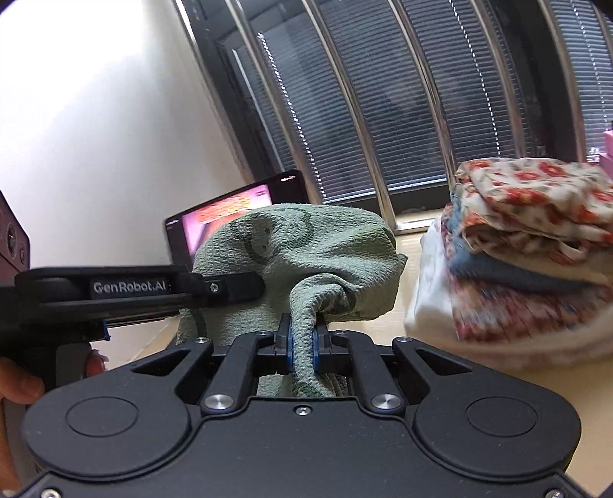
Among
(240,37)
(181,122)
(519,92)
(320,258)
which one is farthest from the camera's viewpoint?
(181,122)

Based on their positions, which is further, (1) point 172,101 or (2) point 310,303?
(1) point 172,101

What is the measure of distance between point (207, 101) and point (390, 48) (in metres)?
0.430

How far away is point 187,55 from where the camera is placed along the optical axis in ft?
1.801

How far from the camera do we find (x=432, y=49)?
350 mm

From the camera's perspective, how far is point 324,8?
35.7 cm

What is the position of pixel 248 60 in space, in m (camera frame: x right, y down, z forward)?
(-0.110, -0.390, 0.495)

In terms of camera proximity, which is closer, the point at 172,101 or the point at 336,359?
the point at 336,359

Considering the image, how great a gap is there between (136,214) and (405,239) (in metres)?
0.478

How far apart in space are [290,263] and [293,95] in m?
0.443

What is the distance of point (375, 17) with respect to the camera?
33.9 cm

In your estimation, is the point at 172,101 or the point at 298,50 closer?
the point at 298,50

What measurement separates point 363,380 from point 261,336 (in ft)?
0.139

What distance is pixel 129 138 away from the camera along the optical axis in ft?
1.465

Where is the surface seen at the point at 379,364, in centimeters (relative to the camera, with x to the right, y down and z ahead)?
(2.1, 3.2, 7.2)

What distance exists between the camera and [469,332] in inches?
7.02

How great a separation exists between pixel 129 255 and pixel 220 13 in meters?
0.534

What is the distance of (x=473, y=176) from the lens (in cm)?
21.0

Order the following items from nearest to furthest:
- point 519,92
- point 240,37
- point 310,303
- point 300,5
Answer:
point 310,303 → point 519,92 → point 300,5 → point 240,37

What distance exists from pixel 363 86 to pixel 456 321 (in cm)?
39.4

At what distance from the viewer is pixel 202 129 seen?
0.603m

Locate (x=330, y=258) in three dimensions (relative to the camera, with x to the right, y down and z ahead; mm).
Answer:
(14, 5, 143)

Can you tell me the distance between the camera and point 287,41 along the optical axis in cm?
42.4
